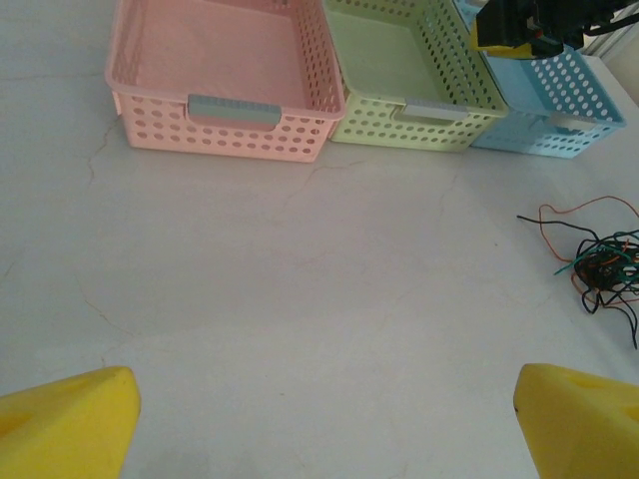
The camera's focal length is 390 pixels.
1. How far apart are the fingertips and the pink basket at (216,77) (centimetres)?
roughly 44.3 centimetres
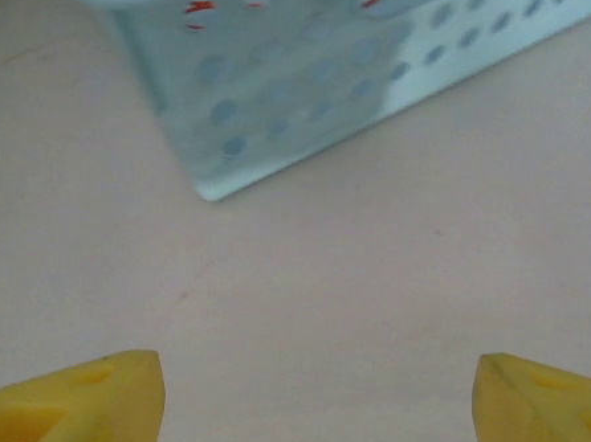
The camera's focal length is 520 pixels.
2. How far apart are the fingertips and the blue basket at (252,89) (centimetres)?
roughly 7.7 centimetres
